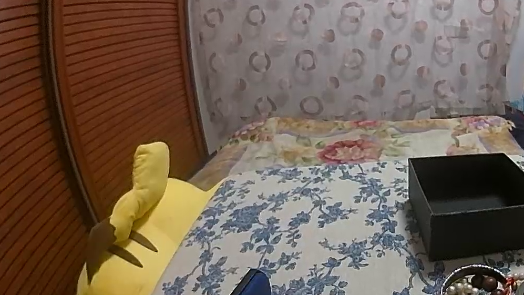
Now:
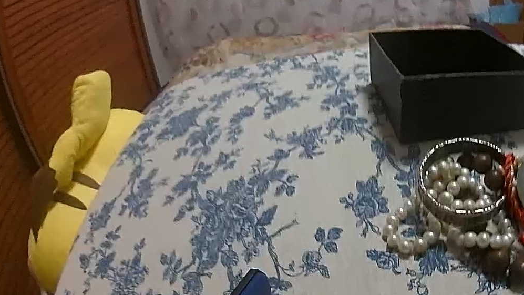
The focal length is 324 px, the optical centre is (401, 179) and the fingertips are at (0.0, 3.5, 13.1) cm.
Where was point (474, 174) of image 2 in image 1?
[482, 292]
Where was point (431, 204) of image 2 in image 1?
out of view
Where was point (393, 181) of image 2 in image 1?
[421, 293]
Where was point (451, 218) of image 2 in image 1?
out of view
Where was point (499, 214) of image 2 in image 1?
out of view
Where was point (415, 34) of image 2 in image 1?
[447, 160]
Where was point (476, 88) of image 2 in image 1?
[492, 220]
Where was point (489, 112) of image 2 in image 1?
[503, 235]
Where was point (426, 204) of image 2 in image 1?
out of view
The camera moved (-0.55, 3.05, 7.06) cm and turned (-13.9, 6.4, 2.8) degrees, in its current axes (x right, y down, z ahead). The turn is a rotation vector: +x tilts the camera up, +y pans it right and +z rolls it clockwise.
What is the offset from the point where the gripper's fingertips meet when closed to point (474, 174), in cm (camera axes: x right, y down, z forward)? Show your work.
Same point in image 1: (482, 292)
Lens distortion: too large to triangulate
Estimated depth ≈ 20.4 cm
Right of the camera = (x − centre x) × depth ÷ focal length = (474 − 401) × 20.4 ÷ 324 = 4.6 cm
Down from the camera = (y − centre y) × depth ÷ focal length = (174 − 179) × 20.4 ÷ 324 = -0.3 cm
Offset = (right, down, depth) − fingertips = (4.6, -0.3, 20.4) − (0.0, 3.5, 13.1) = (4.6, -3.8, 7.3) cm
Would the fingertips close on that exact spot? no
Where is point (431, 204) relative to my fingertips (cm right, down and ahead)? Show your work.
Same point in image 1: out of view, so can't triangulate
Estimated depth ≈ 18.0 cm
Right of the camera = (x − centre x) × depth ÷ focal length = (431 − 401) × 18.0 ÷ 324 = 1.7 cm
Down from the camera = (y − centre y) × depth ÷ focal length = (204 − 179) × 18.0 ÷ 324 = 1.4 cm
Offset = (right, down, depth) − fingertips = (1.7, 1.4, 18.0) − (0.0, 3.5, 13.1) = (1.7, -2.1, 4.9) cm
Would the fingertips close on that exact spot? no
